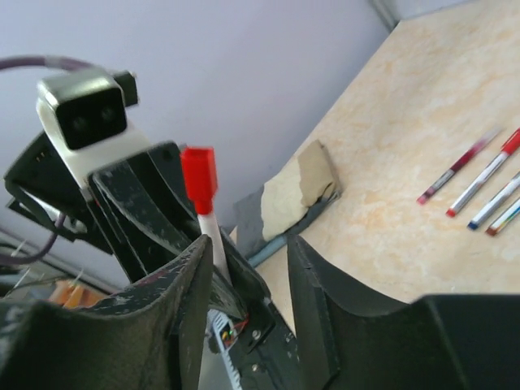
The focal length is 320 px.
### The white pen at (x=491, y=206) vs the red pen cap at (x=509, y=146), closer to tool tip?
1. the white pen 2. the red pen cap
1. the white pen

